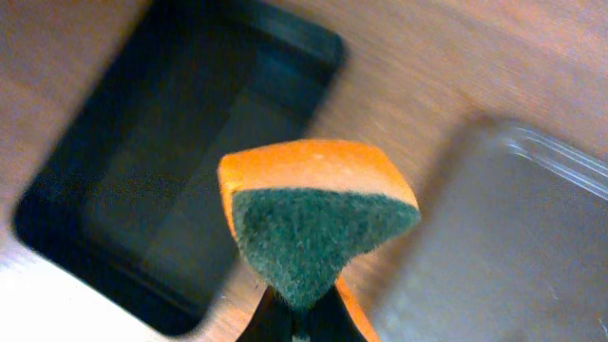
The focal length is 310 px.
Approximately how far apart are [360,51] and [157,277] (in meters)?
0.28

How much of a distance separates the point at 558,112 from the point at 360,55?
0.18 meters

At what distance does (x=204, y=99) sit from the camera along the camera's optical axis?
295 millimetres

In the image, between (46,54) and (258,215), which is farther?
(46,54)

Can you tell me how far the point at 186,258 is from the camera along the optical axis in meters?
0.27

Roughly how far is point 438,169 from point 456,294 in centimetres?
10.6

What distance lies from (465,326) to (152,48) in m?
0.37

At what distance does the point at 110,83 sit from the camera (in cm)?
27.4

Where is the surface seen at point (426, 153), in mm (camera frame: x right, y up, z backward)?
(108, 17, -274)

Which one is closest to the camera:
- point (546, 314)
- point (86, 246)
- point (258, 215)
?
point (258, 215)

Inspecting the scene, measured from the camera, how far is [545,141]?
264mm

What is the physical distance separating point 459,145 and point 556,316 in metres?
0.16

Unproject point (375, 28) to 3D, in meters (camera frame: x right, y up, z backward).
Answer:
(0.069, 0.140, -0.299)

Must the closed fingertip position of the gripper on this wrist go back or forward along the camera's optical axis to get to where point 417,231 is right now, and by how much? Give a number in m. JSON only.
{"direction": "forward", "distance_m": 0.168}

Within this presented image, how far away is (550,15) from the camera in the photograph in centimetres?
29.0

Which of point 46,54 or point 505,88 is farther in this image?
point 46,54

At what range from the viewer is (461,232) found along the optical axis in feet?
0.85

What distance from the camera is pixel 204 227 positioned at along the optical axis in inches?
10.81

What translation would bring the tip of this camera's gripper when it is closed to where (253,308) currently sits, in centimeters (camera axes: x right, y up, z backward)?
(-4.3, -8.3, -16.7)

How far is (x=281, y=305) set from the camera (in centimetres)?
6.7

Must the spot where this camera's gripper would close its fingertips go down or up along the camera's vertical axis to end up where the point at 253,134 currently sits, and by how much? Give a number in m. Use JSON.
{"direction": "up", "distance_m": 0.068}

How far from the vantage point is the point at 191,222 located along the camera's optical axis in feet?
0.91

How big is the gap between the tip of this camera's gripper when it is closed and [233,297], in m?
0.20

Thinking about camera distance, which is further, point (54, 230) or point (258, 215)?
point (54, 230)

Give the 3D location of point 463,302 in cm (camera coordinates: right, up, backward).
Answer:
(13.0, -10.7, -25.1)

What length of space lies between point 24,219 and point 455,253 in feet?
1.19

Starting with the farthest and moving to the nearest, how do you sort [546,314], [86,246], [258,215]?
[86,246]
[546,314]
[258,215]
